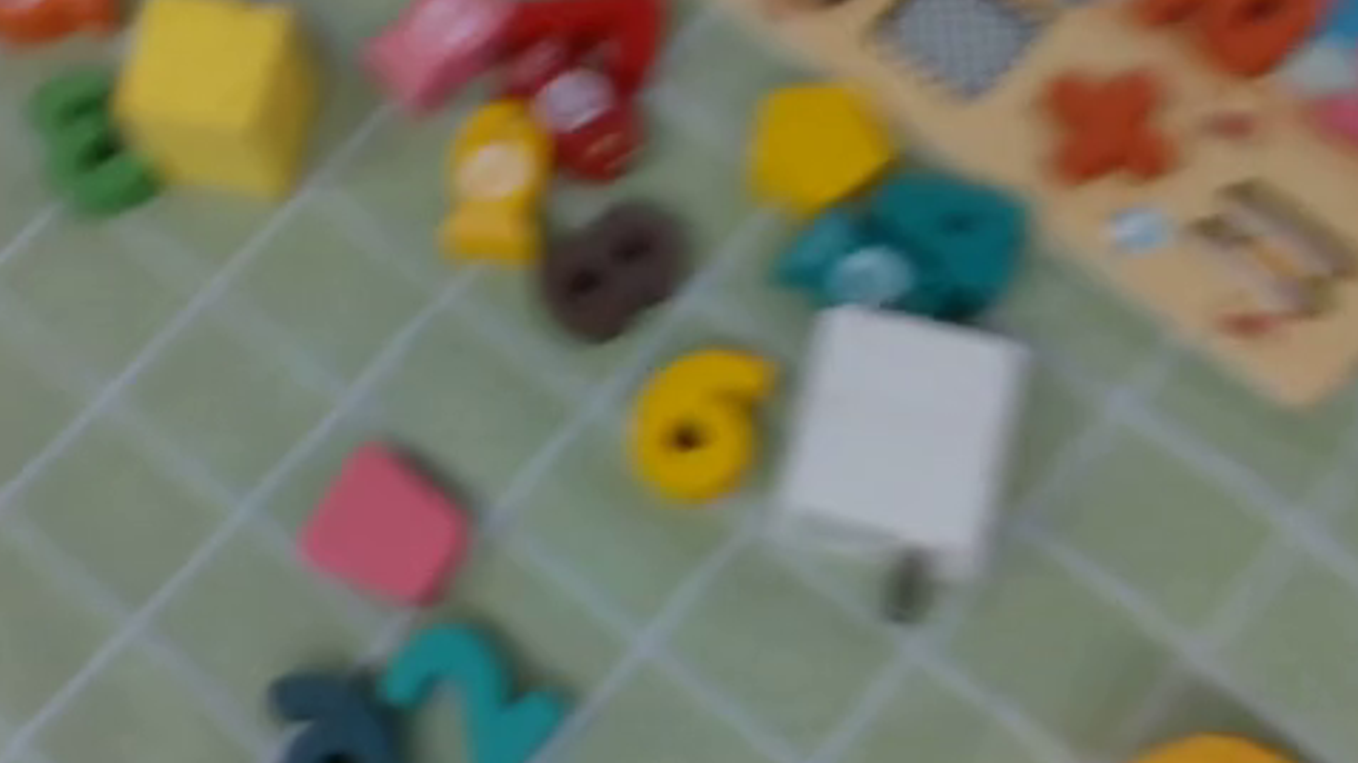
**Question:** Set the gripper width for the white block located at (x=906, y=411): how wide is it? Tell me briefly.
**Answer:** Width-wise, the white block located at (x=906, y=411) comes in at 51 millimetres.

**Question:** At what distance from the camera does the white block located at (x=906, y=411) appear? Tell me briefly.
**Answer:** Measured from the camera, the white block located at (x=906, y=411) is 414 millimetres away.

